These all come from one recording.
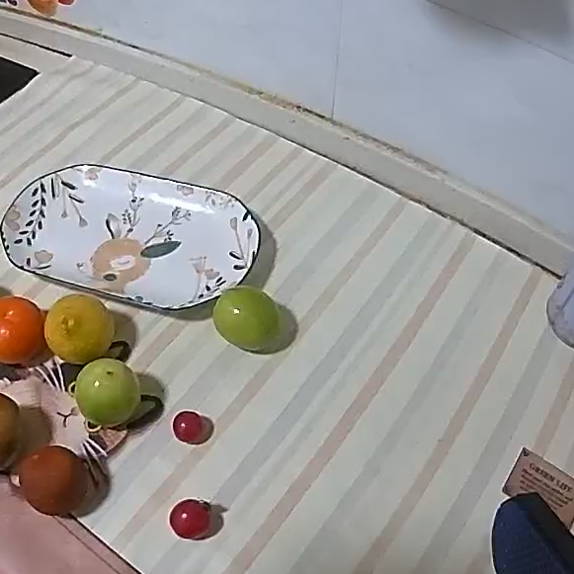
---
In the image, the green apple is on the left.
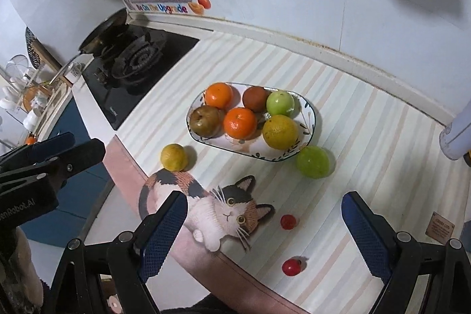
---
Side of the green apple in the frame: right.
